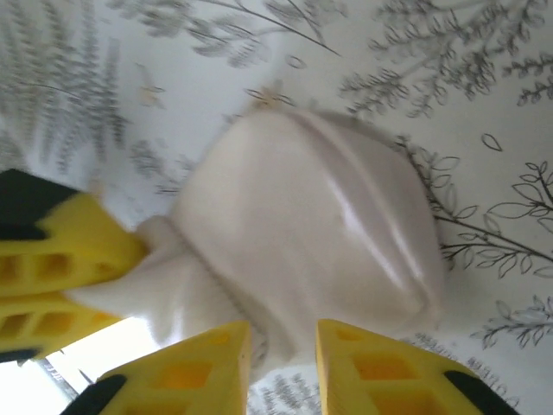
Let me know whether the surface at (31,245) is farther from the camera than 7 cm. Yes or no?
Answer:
yes
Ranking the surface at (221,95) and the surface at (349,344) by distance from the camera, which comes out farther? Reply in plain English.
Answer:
The surface at (221,95), by depth.
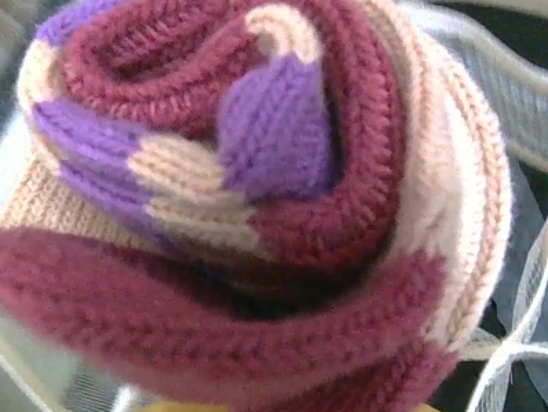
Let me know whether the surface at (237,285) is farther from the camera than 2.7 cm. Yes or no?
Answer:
yes
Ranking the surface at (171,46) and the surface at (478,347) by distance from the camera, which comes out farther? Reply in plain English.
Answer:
The surface at (478,347), by depth.
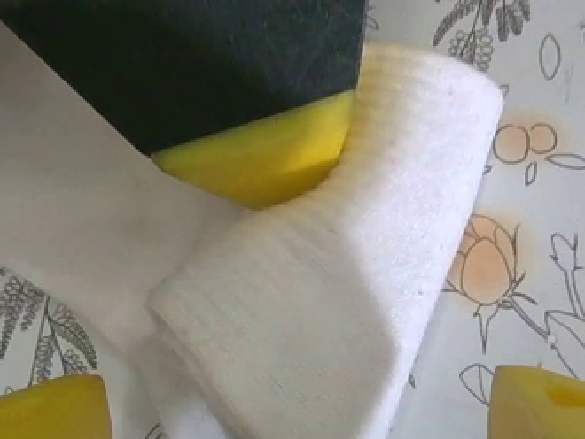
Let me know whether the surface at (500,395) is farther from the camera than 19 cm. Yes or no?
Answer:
no
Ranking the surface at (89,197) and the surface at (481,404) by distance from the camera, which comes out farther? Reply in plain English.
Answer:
The surface at (89,197), by depth.
